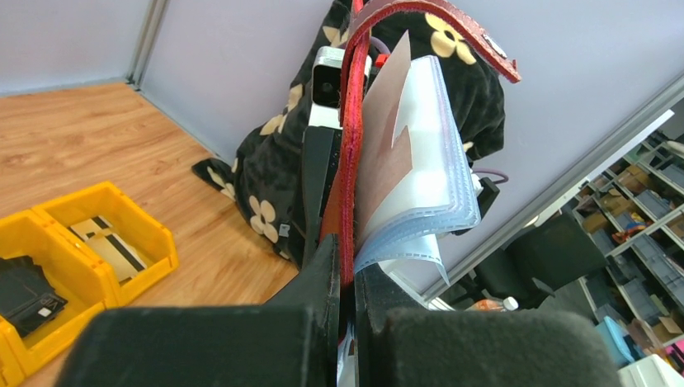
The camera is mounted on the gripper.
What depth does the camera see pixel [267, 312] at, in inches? 1.3 in
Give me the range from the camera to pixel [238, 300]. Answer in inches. 26.4 in
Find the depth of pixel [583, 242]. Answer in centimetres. 227.0 cm
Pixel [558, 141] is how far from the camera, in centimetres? 75.4 cm
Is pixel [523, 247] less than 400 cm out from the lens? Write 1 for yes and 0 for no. 1
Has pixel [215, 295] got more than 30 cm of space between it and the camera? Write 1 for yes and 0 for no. 1
